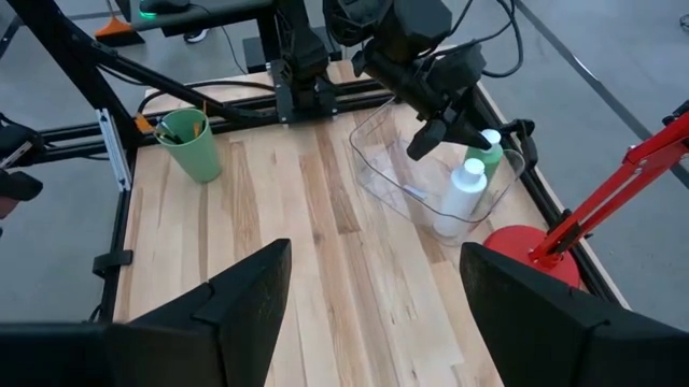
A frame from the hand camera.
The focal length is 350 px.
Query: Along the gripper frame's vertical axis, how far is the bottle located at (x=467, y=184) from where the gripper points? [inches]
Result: You'd move 3.8 inches down.
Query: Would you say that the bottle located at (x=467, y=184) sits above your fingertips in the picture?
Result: Yes.
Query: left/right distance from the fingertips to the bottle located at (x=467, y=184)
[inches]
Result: Looks like 6.2 inches right.
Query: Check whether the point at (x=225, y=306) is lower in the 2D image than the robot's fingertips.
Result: Yes.
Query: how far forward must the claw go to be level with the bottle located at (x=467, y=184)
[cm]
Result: 35.6 centimeters along the approach axis.
